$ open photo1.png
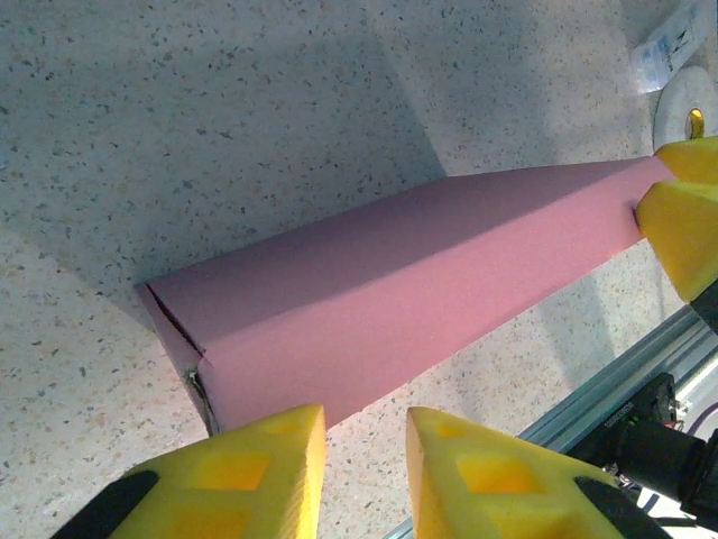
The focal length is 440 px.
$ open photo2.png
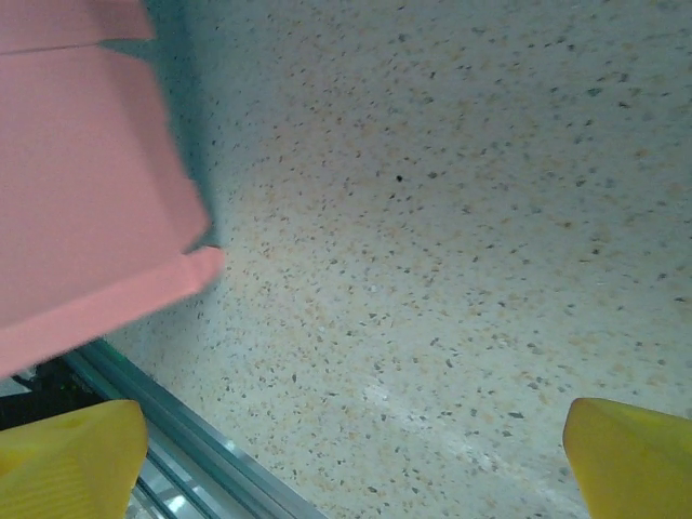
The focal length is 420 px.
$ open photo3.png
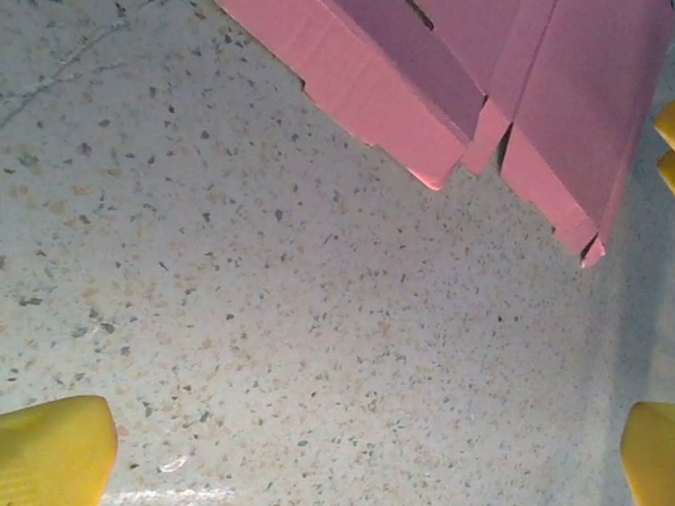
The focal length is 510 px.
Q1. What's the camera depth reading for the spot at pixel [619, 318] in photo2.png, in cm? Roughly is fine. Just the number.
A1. 15

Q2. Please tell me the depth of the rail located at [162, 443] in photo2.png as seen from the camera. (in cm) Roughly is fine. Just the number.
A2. 33

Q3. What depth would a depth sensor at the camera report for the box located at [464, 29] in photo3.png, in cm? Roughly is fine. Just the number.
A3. 24

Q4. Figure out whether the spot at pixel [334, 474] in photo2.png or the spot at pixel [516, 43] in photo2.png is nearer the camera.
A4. spot at pixel [516, 43] in photo2.png

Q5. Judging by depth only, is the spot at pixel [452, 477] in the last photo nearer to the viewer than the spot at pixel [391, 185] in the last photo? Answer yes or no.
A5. no

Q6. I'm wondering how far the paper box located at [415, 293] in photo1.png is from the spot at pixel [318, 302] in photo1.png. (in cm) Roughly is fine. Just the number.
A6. 3

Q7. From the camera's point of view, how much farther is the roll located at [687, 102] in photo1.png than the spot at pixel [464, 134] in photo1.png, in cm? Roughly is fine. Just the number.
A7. 13

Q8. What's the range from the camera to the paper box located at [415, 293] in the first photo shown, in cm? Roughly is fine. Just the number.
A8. 12

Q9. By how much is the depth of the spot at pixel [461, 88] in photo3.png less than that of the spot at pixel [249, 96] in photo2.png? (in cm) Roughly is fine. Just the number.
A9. 5

